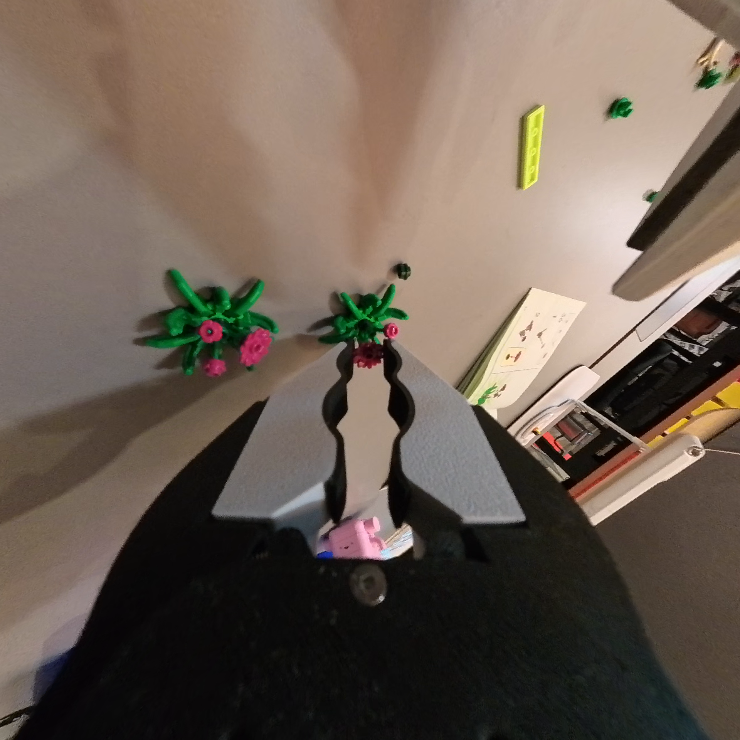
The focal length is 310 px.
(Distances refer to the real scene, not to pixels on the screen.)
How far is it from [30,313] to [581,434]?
414.4 cm

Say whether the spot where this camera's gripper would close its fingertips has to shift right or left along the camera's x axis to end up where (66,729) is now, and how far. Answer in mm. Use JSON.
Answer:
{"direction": "left", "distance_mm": 37}

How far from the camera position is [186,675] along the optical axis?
4.1cm

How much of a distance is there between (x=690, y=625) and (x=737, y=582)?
0.066 meters

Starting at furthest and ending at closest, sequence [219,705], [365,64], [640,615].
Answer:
[640,615]
[365,64]
[219,705]

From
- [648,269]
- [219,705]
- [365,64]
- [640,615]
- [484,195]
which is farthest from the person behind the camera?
[640,615]

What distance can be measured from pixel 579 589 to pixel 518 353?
0.236 metres

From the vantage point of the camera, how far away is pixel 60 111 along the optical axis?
71 mm

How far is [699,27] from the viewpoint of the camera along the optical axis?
0.454 ft

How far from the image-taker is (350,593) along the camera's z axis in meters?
0.049

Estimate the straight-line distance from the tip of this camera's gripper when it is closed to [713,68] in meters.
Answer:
0.222

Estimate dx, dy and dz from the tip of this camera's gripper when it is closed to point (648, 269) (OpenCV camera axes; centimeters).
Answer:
(5.7, -0.6, -8.9)

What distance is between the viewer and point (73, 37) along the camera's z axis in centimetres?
6.5

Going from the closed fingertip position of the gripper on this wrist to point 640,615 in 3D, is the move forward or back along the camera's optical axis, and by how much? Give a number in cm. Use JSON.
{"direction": "forward", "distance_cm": 19.8}

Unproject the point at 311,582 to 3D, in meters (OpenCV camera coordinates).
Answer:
(-0.009, 0.034, 0.050)

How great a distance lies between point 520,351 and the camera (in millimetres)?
266

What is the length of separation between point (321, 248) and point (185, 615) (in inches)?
4.55

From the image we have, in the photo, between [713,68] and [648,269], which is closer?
[648,269]

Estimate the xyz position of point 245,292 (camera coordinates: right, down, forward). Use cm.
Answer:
(-4.9, -3.0, 12.1)

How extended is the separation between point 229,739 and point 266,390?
136 millimetres

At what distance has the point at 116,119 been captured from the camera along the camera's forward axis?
0.248 feet

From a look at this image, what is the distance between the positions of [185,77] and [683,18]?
7.96 inches

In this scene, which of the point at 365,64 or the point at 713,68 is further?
the point at 713,68

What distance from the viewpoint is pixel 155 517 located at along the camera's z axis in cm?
6.3

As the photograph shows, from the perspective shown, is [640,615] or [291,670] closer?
[291,670]

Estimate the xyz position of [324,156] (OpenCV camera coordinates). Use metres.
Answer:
(-0.015, -0.070, 0.103)

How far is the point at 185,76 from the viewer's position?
0.250 feet
